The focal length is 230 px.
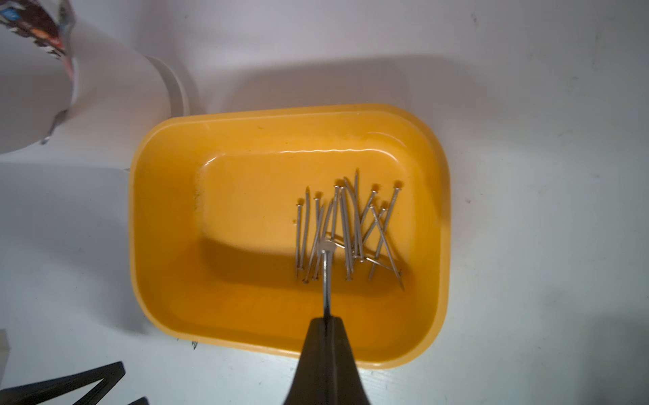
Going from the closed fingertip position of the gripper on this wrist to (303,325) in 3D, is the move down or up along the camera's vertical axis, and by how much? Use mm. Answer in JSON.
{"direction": "down", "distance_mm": 45}

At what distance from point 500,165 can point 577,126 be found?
0.200 feet

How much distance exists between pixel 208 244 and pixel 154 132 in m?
0.116

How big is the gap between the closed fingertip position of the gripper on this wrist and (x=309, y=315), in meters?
0.113

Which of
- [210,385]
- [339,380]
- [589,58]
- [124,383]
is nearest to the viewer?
[339,380]

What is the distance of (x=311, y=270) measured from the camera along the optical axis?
0.223m

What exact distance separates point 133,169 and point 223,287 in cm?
13.1

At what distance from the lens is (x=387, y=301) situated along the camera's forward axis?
0.675 feet

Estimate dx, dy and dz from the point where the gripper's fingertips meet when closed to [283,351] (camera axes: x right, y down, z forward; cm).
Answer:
(-3.0, 5.0, 6.7)

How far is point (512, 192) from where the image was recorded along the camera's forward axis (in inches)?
7.48

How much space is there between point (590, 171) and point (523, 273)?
9.0 centimetres

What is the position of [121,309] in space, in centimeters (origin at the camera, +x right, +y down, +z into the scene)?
(-24.4, 12.3, 27.3)

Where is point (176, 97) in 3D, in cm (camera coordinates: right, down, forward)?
(-14.7, -9.5, 22.6)

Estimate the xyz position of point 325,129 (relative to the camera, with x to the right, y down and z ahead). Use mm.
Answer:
(1, -52, 179)

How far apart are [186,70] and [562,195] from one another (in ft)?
1.212

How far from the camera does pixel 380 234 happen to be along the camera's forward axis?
0.205 metres

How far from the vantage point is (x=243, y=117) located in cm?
16.4

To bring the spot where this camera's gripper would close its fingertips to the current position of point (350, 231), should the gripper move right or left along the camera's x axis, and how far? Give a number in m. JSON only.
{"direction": "right", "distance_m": 0.023}

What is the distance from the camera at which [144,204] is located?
19.1cm

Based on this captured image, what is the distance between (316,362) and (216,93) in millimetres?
253

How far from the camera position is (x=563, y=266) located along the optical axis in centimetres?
18.4

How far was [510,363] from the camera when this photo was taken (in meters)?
0.194

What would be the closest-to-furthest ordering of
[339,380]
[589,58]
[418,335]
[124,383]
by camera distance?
1. [339,380]
2. [418,335]
3. [589,58]
4. [124,383]

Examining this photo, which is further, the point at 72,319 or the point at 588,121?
the point at 72,319

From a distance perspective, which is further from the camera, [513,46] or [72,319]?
[72,319]

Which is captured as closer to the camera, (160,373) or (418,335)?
(418,335)

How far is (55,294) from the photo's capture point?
0.964ft
